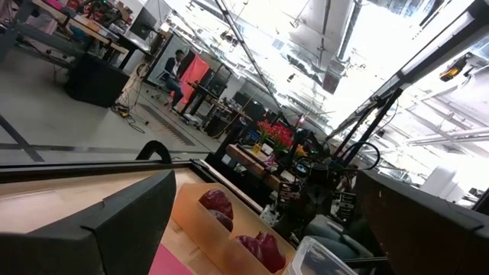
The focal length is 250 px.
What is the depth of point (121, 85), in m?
3.46
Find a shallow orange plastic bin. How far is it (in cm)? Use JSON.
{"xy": [228, 254], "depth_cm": 43.3}
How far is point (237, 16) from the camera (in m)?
5.07
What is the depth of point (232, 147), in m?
1.88
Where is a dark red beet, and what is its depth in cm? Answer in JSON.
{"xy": [215, 201], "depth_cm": 50.7}
